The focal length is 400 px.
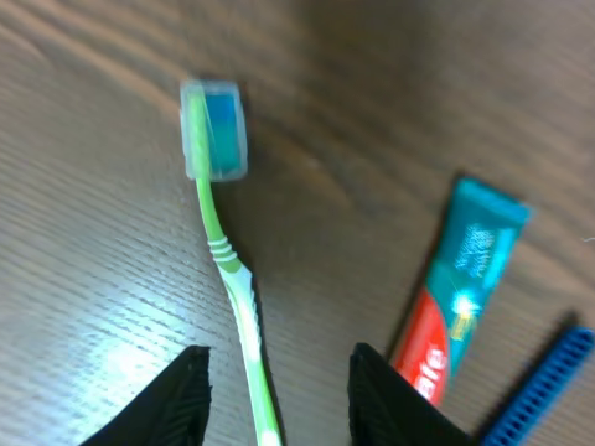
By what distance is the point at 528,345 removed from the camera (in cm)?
19.2

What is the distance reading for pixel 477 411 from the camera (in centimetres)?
19.0

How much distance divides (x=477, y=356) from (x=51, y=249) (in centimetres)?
19.0

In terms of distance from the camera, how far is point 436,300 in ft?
0.547

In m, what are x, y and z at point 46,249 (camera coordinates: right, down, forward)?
(-0.101, 0.011, 0.154)

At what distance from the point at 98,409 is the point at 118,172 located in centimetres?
9.9

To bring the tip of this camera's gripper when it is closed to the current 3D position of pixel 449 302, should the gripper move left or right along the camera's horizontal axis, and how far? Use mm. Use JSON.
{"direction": "right", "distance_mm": 68}

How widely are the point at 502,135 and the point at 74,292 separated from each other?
7.61 inches

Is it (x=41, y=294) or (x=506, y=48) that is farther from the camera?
(x=506, y=48)

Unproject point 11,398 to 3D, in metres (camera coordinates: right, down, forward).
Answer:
(-0.118, 0.072, 0.156)

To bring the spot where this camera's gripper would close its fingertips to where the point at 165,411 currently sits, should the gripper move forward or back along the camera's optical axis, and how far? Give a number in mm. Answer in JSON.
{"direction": "back", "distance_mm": 32}

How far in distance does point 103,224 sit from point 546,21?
20.7cm

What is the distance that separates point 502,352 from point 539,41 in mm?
139

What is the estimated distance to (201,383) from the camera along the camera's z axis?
88 mm

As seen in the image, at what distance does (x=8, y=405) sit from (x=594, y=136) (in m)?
0.278

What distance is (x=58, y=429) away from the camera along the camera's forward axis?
160 mm

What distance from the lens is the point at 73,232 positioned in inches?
6.12

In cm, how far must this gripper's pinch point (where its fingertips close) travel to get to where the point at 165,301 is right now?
8.3

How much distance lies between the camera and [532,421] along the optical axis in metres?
0.185

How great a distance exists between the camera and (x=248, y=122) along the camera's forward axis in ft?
0.536

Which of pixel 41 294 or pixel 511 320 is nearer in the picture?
pixel 41 294

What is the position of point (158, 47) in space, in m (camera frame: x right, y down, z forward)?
(-0.055, -0.070, 0.156)

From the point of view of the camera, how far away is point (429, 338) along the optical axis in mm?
165

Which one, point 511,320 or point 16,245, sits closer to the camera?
point 16,245

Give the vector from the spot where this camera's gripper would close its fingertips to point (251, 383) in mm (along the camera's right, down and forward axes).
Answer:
(-12, 34, 73)
